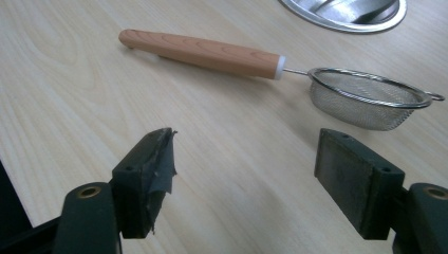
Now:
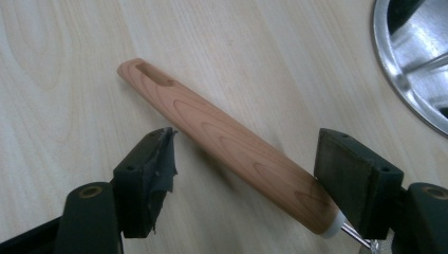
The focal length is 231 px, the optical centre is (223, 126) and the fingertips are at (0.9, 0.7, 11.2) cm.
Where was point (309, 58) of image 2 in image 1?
[239, 12]
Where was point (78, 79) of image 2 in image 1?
[91, 54]
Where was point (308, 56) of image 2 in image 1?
[238, 12]
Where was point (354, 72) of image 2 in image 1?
[270, 13]
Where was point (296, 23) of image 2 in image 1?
out of view
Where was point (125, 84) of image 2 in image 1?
[125, 48]
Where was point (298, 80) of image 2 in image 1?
[237, 25]
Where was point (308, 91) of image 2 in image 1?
[246, 28]
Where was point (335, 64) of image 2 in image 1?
[256, 11]
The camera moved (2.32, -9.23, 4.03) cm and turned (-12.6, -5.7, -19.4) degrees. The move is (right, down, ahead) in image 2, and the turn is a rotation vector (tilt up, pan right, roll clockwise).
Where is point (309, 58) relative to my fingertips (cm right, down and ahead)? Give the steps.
Same point in image 1: (239, 12)
Lens distortion: small
With the camera's turn undone = (239, 12) rotated by (12.6, 5.7, 19.4) degrees = (319, -44)
Parallax in y = -44 - 58 = -102 px
Pixels from centre = -44 - 126 = -170 px
Depth = (focal length * move down - pixels from centre * move ahead) / parallax = (231 * (-9.23) - (-170) * 4.03) / (-102) = (-2132.13 - (-685.1)) / (-102) = -1447.03 / (-102) = 14.2 cm
Right of the camera = (x - centre x) * depth / focal length = (309 - 223) * 14.2 / 231 = 5.3 cm
Down from the camera = (y - centre y) * depth / focal length = (58 - 126) * 14.2 / 231 = -4.2 cm
Offset = (right, down, depth) - fingertips = (5.3, -4.2, 14.2) - (0.9, 0.7, 11.2) = (4.4, -4.9, 3.0) cm
Is that point where the fingertips would close? no
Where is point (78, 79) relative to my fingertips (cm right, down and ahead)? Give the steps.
Same point in image 1: (91, 54)
Lens distortion: small
With the camera's turn undone = (91, 54) rotated by (12.6, 5.7, 19.4) degrees = (148, -42)
Parallax in y = -42 - 79 = -121 px
Pixels from centre = -42 - 126 = -168 px
Depth = (focal length * move down - pixels from centre * move ahead) / parallax = (231 * (-9.23) - (-168) * 4.03) / (-121) = (-2132.13 - (-677.04)) / (-121) = -1455.09 / (-121) = 12.0 cm
Right of the camera = (x - centre x) * depth / focal length = (78 - 223) * 12.0 / 231 = -7.5 cm
Down from the camera = (y - centre y) * depth / focal length = (79 - 126) * 12.0 / 231 = -2.4 cm
Offset = (right, down, depth) - fingertips = (-7.5, -2.4, 12.0) - (0.9, 0.7, 11.2) = (-8.4, -3.1, 0.8) cm
Is that point where the fingertips would close? no
